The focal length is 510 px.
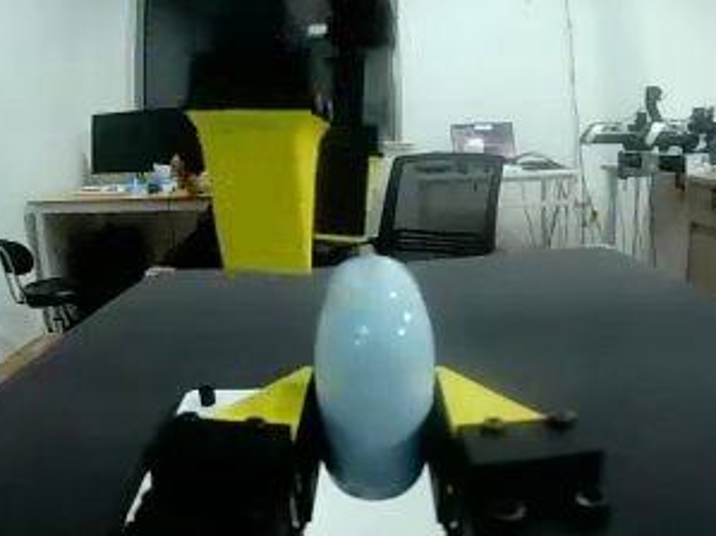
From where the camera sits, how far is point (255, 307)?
0.54 meters

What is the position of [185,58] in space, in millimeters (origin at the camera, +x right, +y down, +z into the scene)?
(-1059, -1231, 2728)

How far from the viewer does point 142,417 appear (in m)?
0.31

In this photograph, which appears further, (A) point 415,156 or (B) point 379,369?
(A) point 415,156

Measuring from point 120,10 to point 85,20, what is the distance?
1.065 ft

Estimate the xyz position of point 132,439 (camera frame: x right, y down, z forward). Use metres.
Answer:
(-0.140, 0.112, 0.283)

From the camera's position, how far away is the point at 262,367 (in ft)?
1.29

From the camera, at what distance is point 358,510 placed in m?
0.22

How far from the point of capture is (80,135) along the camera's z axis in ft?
8.13

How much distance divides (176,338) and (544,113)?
2665 millimetres

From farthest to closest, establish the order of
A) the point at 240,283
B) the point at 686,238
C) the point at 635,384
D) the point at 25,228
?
the point at 25,228 → the point at 686,238 → the point at 240,283 → the point at 635,384

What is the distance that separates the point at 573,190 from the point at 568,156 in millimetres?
261

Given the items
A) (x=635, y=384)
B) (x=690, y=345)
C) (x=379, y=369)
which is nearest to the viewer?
(x=379, y=369)

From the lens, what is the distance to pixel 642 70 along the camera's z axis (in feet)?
8.27

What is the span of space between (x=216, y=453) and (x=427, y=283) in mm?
535

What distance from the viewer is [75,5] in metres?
2.26

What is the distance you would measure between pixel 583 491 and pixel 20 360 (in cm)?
247.6

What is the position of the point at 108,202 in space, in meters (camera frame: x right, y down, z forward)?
(-1.073, -0.249, 1.972)

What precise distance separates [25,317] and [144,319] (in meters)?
2.09

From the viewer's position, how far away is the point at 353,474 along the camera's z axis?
10.4cm

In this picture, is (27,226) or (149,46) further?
(149,46)

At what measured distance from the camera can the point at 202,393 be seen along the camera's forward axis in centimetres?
32.1

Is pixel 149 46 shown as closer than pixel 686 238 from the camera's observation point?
No
